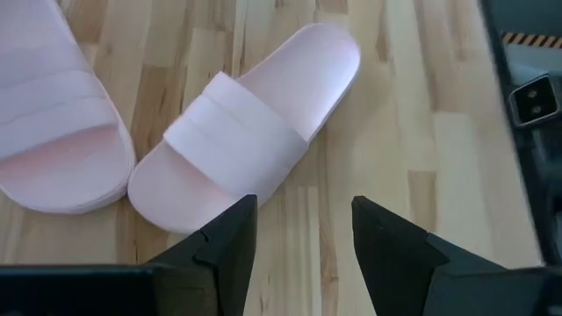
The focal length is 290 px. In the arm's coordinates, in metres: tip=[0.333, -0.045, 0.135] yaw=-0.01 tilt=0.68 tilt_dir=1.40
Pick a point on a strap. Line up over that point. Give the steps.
Strap: at (225, 91)
Spot straight below the gripper: (272, 235)
Gap right in the picture: about -0.044 m
Gap up in the picture: about 0.102 m
Picture right, in the arm's axes = (cos(yaw), sin(yaw)) = (cos(-0.01), sin(-0.01)) = (1.000, -0.010)
Picture up, in the arm's axes = (-sin(yaw), cos(yaw)) = (0.010, 1.000)
Move = gap right * picture right + gap up * picture up = -0.044 * (1.000, -0.010) + 0.102 * (0.010, 1.000) = (-0.043, 0.102) m
Target = tip + move = (0.333, -0.045) + (-0.043, 0.102) = (0.290, 0.057) m
Distance to move = sqrt((-0.043)^2 + 0.102^2) = 0.111 m
Lined up to begin with (within 0.02 m)? 0.111 >= 0.02, so no
